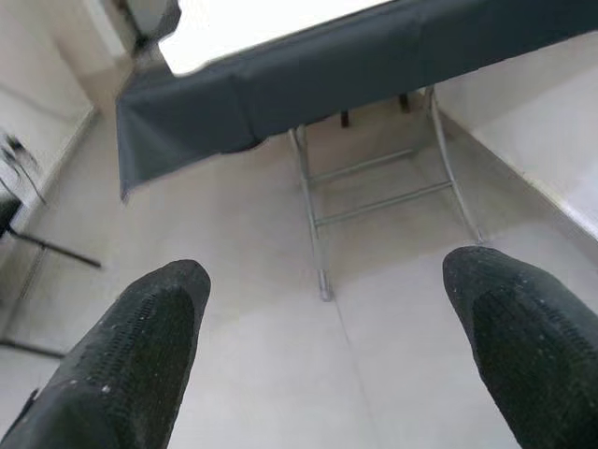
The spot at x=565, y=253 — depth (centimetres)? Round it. About 97 cm.
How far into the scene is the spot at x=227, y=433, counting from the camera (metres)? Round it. About 0.86 m.
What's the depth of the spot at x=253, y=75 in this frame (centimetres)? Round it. About 47 cm.
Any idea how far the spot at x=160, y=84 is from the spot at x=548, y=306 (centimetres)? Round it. About 51 cm.
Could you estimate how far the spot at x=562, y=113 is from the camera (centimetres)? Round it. About 87 cm.
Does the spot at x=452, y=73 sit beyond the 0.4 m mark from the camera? Yes.
